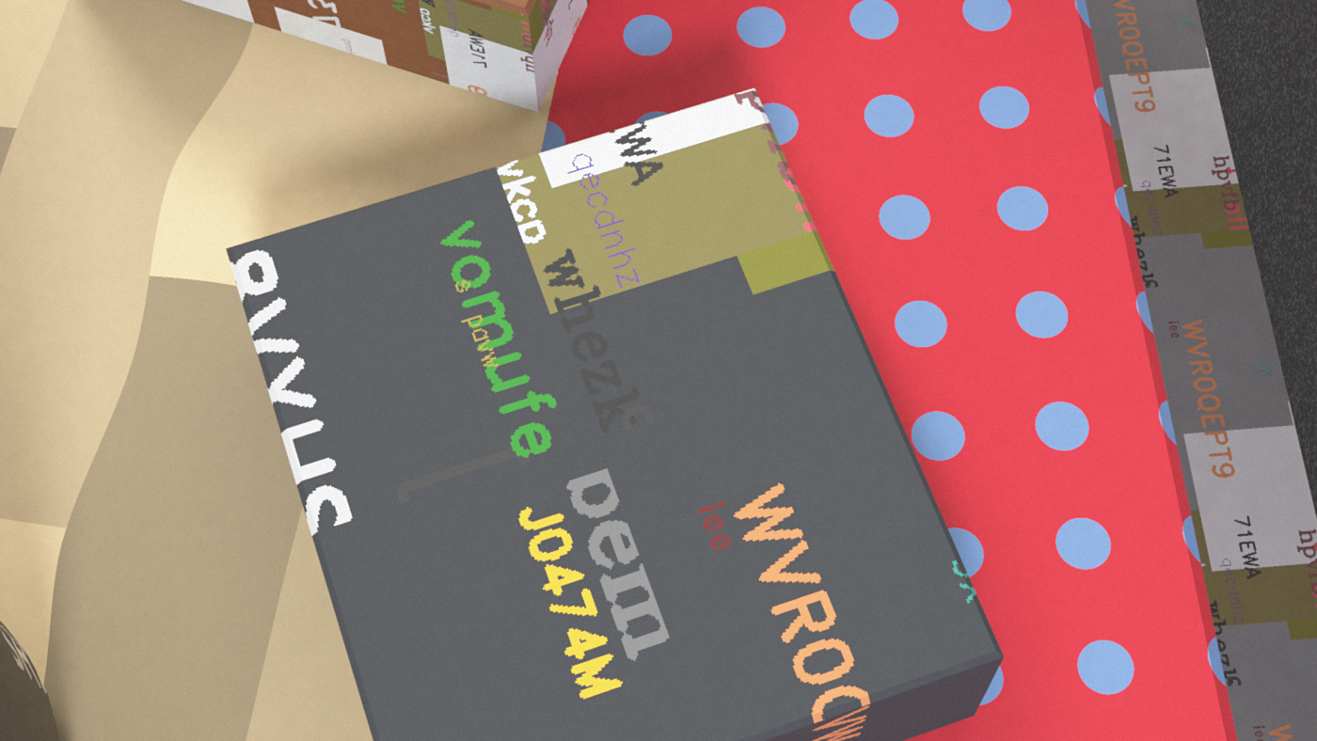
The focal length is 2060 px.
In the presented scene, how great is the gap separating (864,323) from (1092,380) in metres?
0.03

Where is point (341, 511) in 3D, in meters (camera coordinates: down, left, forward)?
(0.017, 0.038, 0.245)

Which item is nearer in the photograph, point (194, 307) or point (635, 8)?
point (194, 307)

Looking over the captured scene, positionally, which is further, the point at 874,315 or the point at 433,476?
the point at 874,315

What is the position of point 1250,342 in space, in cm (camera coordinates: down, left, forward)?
(-1.6, -34.2, 118.9)

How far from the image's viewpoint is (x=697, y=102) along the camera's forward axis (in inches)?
11.83

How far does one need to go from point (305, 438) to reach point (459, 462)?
1.9 centimetres

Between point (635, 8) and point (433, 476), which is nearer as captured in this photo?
point (433, 476)

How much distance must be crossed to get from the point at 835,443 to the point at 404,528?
0.172ft

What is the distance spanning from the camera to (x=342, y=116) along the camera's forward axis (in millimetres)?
299

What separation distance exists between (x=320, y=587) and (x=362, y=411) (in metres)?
0.03

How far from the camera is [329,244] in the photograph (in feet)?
0.85

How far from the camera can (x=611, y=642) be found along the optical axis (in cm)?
23.8

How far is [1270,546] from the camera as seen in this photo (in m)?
1.14

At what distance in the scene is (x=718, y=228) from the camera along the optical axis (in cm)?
26.1

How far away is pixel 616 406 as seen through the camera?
0.821 ft

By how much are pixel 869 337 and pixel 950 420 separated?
0.054 ft

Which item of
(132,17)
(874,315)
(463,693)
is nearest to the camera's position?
(463,693)

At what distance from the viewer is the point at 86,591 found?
0.883ft

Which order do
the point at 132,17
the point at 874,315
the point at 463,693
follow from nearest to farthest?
the point at 463,693 → the point at 874,315 → the point at 132,17

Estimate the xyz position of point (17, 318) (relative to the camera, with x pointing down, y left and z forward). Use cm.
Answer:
(-0.7, 8.9, 28.6)

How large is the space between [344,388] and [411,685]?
0.04 meters

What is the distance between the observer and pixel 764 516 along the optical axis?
0.802 ft
